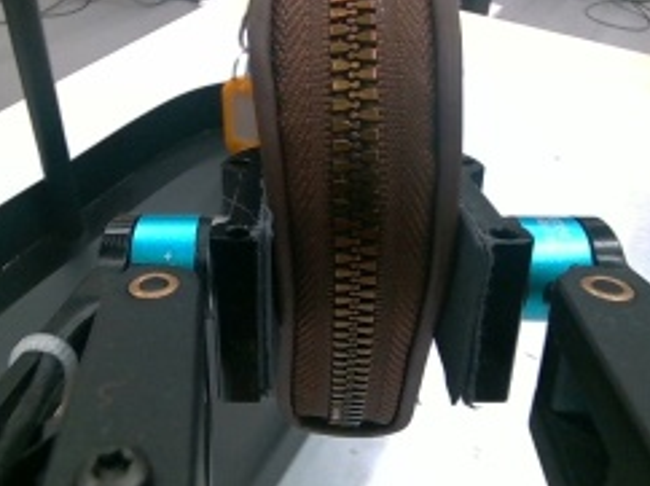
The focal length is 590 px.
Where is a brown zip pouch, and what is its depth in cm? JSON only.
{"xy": [353, 9], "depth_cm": 7.4}
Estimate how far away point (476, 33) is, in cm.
47.1
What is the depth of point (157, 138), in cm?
30.9
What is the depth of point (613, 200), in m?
0.31
